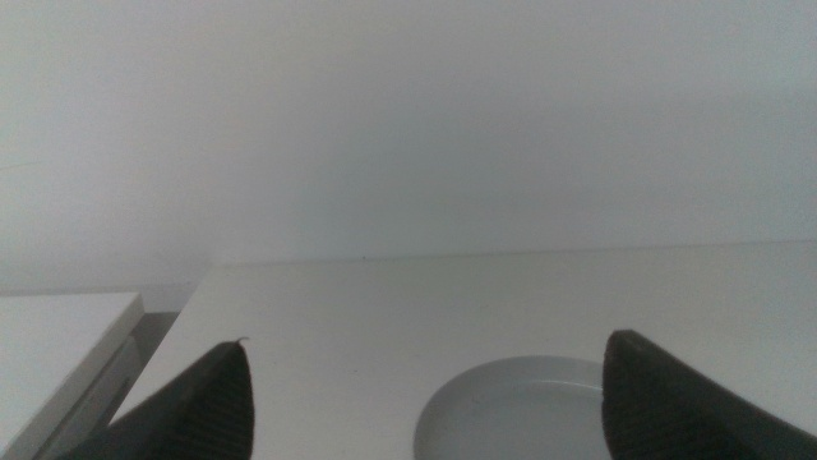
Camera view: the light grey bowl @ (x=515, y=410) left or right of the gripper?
right
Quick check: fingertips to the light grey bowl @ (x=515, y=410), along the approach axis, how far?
23.6 centimeters
